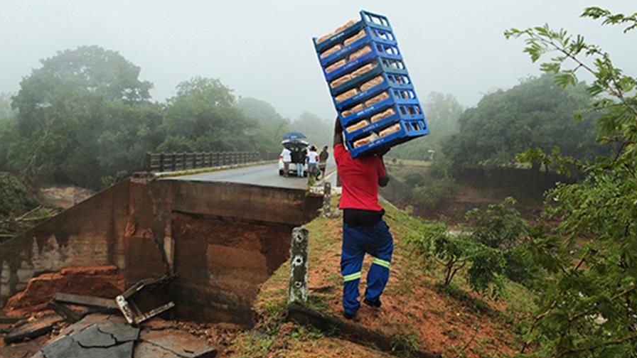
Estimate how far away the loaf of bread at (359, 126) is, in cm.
392.2
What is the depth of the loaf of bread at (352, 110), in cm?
393.9
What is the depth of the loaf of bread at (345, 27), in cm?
393.4
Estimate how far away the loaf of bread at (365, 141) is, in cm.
392.2
